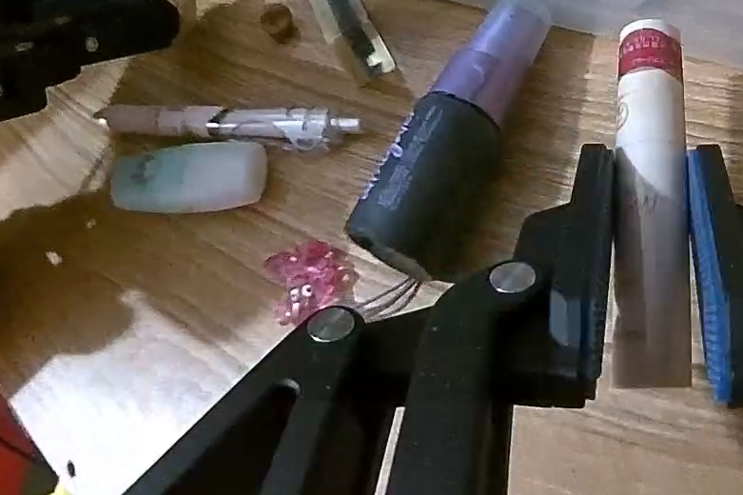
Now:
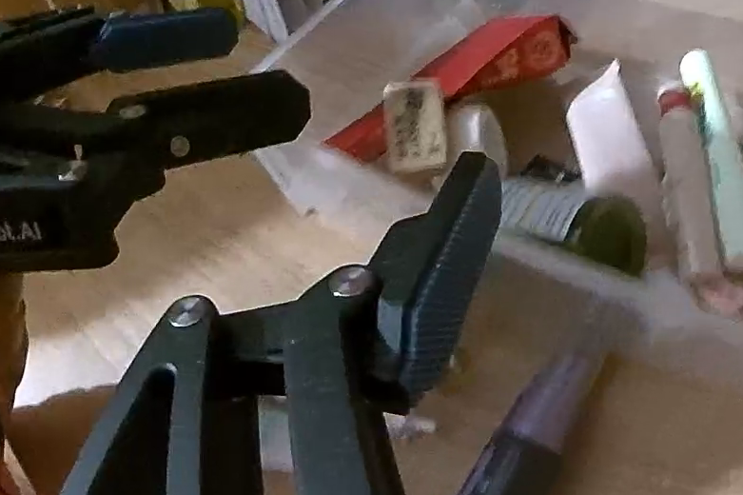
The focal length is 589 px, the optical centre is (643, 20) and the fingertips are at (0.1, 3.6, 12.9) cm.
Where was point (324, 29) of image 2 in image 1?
out of view
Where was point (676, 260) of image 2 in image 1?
out of view
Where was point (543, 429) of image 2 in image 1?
[470, 86]
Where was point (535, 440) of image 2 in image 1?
[458, 97]
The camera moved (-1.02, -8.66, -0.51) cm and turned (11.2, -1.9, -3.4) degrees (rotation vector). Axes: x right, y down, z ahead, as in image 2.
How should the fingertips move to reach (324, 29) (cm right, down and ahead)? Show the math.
Match in image 1: out of view, so can't triangulate
Depth ≈ 23.8 cm
Right of the camera ≈ -14.4 cm
Down from the camera ≈ 0.4 cm
Offset = (right, down, depth) − fingertips = (-14.4, 0.4, 23.8) − (0.1, 3.6, 12.9) = (-14.5, -3.2, 10.9) cm
If I closed now, would that point be between the fingertips? no
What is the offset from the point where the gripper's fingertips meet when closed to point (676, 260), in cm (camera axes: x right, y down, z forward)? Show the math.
Match in image 1: out of view, so can't triangulate
Depth ≈ 20.7 cm
Right of the camera ≈ 1.3 cm
Down from the camera ≈ 9.0 cm
Offset = (right, down, depth) − fingertips = (1.3, 9.0, 20.7) − (0.1, 3.6, 12.9) = (1.2, 5.4, 7.8) cm
If I closed now, would that point be between the fingertips? no
